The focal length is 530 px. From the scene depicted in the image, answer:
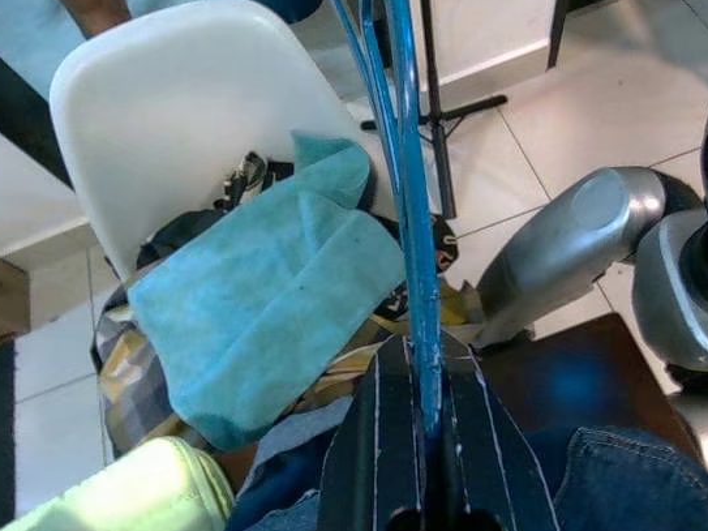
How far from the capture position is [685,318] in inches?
13.38

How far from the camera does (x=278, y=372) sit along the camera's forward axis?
0.461 m

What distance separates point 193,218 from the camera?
2.033 ft

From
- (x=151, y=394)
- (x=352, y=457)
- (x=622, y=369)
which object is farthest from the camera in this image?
(x=151, y=394)

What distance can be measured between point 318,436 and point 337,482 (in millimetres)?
292

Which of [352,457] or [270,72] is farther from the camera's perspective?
[270,72]

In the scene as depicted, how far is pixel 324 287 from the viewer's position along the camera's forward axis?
491mm

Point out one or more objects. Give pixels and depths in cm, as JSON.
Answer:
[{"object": "white chair", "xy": [196, 95], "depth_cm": 55.3}]

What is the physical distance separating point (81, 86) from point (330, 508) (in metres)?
0.554

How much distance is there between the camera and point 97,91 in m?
0.523

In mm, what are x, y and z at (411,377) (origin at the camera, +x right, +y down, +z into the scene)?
(9, 18, 82)

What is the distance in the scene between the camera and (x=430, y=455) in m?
0.077

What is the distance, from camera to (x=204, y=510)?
0.363 meters

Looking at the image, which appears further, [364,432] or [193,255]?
[193,255]

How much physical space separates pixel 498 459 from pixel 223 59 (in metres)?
0.541

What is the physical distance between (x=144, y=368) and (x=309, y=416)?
0.751ft

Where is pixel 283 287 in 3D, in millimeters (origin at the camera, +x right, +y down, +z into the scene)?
(-66, 21, 501)

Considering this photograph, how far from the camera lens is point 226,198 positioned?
59.0 centimetres
